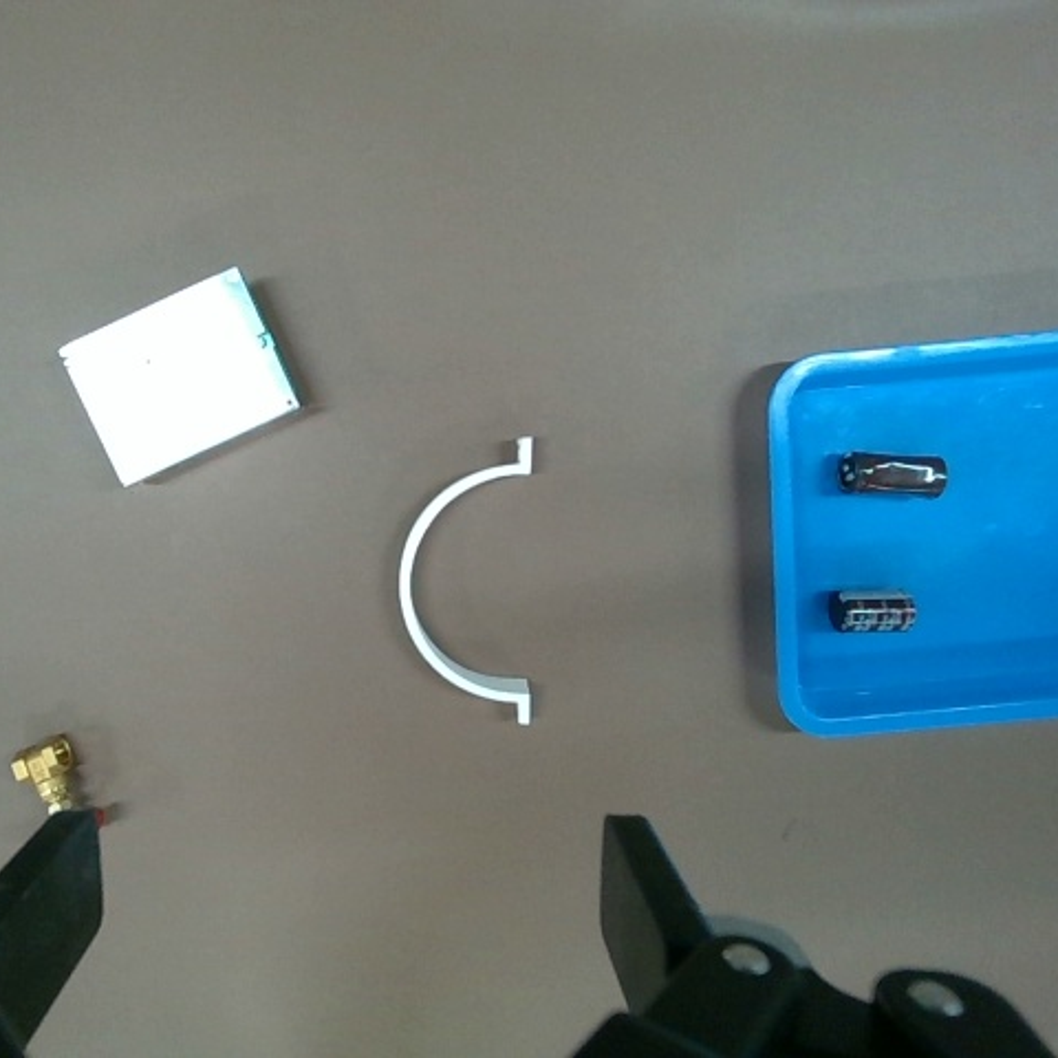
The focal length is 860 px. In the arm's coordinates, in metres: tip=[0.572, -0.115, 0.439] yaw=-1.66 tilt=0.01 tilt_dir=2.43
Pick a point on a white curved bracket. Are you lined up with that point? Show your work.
White curved bracket: at (501, 688)
Where the gripper would land: (394, 565)
Offset right in the image ≈ 0.073 m
Offset up in the image ≈ -0.087 m
Image right, in the arm's axes = (cos(yaw), sin(yaw)) = (cos(-1.66), sin(-1.66)) = (-0.089, -0.996)
Image up, in the arm's axes = (-sin(yaw), cos(yaw)) = (0.996, -0.089)
Move = offset right × image right + offset up × image up = 0.073 × (-0.089, -0.996) + (-0.087) × (0.996, -0.089) = (-0.093, -0.065) m
Goal = tip + move = (0.572, -0.115) + (-0.093, -0.065) = (0.479, -0.180) m
Distance to move = √((-0.093)² + (-0.065)²) = 0.113 m
Lined up (within 0.02 m)? 0.113 ≥ 0.02, so no
